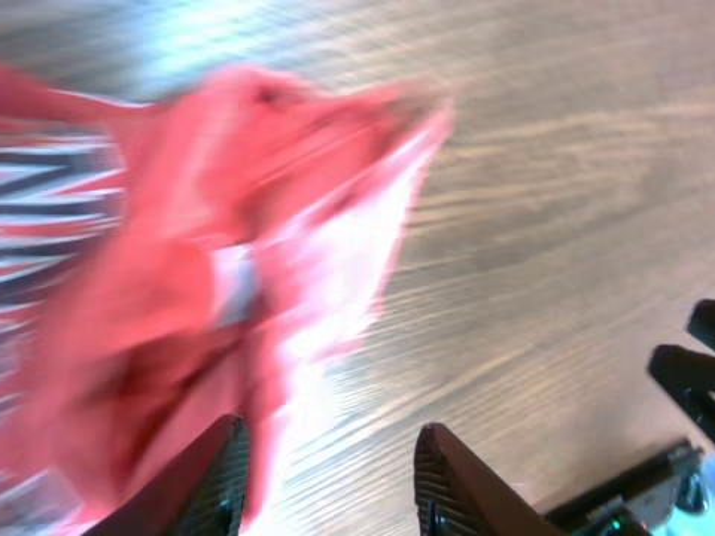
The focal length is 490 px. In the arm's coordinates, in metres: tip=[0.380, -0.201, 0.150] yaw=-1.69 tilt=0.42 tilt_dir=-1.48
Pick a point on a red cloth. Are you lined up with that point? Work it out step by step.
Red cloth: pixel (57, 203)
Where the gripper would land: (198, 227)
Gap right in the picture ≈ -0.050 m
Gap up in the picture ≈ 0.030 m
Picture right, in the arm's axes = (cos(yaw), sin(yaw)) = (cos(-1.69), sin(-1.69)) = (-0.119, -0.993)
Picture up, in the arm's axes = (-sin(yaw), cos(yaw)) = (0.993, -0.119)
Move = gap right × picture right + gap up × picture up = -0.050 × (-0.119, -0.993) + 0.030 × (0.993, -0.119) = (0.036, 0.046) m
New position = tip + move = (0.380, -0.201) + (0.036, 0.046) = (0.416, -0.155) m
Length of the move = √(0.036² + 0.046²) = 0.058 m
Lined up (within 0.02 m)? 0.058 ≥ 0.02, so no
